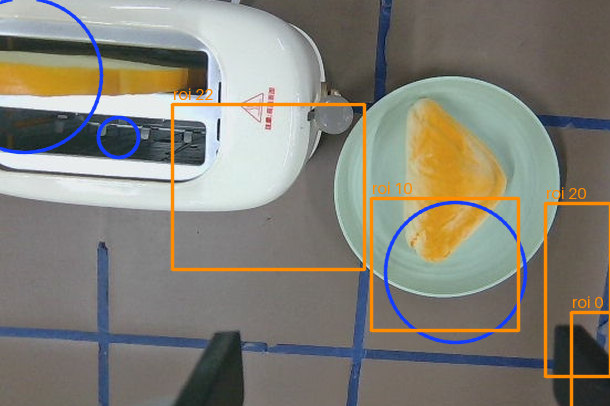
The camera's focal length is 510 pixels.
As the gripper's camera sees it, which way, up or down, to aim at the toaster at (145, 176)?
Should be up.
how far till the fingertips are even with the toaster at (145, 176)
0.160 metres or so.
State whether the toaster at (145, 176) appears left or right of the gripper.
Looks like left.
